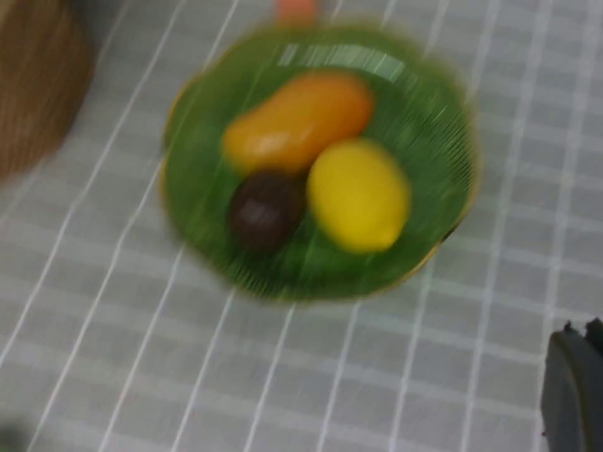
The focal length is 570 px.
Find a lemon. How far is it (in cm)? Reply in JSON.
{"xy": [357, 186], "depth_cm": 40.3}
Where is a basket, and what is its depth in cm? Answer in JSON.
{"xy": [19, 66], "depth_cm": 41.6}
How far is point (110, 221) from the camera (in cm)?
45.9
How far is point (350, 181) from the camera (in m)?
0.404
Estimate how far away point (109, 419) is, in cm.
39.8
